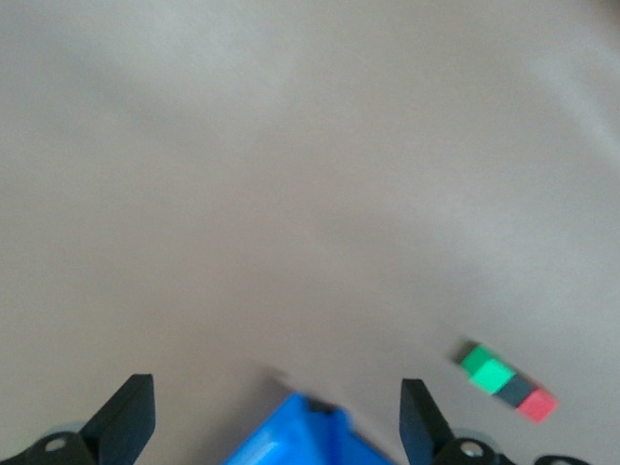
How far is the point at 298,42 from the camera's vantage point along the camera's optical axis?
424 mm

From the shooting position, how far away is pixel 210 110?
44.3 cm

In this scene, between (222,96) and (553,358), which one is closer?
(222,96)

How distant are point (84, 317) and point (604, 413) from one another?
2.086 ft

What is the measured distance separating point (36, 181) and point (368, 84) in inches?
15.03

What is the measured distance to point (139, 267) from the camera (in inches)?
19.08

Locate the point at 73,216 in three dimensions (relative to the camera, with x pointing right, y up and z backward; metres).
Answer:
(-0.272, 0.018, -0.475)

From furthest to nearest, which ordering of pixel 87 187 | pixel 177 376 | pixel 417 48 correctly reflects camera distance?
pixel 177 376, pixel 87 187, pixel 417 48

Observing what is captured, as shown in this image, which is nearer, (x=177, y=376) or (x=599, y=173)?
(x=599, y=173)

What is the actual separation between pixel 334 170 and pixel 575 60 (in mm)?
256

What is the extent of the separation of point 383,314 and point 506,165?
208 mm

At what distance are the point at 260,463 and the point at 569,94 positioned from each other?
50.2 centimetres

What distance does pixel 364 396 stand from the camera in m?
0.507

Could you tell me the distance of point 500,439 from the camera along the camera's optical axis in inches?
19.99

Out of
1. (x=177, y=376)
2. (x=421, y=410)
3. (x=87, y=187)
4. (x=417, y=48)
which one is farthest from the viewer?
(x=177, y=376)

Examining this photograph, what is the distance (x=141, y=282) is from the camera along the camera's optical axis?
1.603 ft

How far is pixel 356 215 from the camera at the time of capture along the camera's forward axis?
460 mm

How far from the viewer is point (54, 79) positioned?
0.444 metres

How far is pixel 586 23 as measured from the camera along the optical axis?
407 mm

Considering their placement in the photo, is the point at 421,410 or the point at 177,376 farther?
the point at 177,376

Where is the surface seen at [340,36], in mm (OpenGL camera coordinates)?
(30, 194, -420)

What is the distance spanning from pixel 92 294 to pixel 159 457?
0.238 m

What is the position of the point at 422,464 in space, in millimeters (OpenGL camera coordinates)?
(32, -67, -118)
